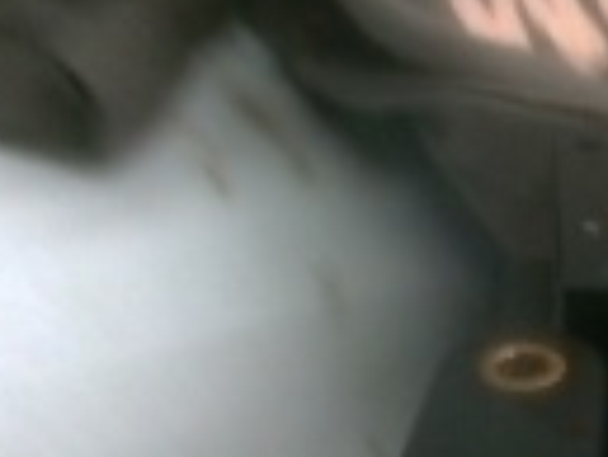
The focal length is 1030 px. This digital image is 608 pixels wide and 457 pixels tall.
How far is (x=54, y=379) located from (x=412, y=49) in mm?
59

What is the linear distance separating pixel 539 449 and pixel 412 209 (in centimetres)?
9.3

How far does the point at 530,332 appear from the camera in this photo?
2.96 inches

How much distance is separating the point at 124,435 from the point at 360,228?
0.043 meters

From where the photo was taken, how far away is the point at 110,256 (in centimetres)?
14.2

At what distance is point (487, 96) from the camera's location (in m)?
0.129

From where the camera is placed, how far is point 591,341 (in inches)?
2.95

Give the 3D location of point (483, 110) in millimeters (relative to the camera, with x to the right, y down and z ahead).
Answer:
(22, -15, 126)

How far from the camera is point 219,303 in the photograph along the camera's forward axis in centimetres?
14.0

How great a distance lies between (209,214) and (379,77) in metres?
0.030

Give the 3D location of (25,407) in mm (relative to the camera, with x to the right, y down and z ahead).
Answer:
(-30, 20, 129)

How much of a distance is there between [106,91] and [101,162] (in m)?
0.010

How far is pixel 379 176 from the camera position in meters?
0.157

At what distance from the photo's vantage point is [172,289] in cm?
14.1

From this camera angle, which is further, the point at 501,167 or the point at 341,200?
the point at 341,200

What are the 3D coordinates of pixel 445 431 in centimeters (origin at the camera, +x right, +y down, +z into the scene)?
(0.9, 1.3, 6.6)

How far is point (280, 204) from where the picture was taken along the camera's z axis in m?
0.151

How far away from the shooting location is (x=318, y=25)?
155 millimetres

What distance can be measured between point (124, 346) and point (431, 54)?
53mm
